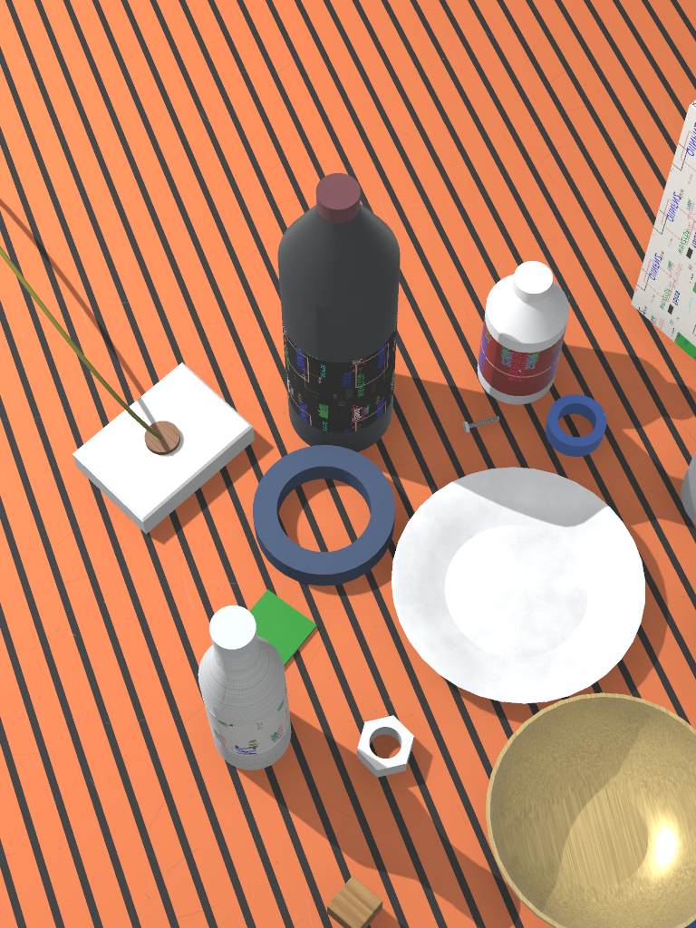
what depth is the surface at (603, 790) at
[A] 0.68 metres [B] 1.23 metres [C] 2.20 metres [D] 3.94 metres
B
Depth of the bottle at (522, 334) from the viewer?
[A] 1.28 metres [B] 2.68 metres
A
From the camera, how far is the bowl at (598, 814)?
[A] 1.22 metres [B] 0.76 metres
A
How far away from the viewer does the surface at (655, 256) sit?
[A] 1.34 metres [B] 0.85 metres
A
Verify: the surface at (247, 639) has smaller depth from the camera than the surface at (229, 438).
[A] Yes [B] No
A
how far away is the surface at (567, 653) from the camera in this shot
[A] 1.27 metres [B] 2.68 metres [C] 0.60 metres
A
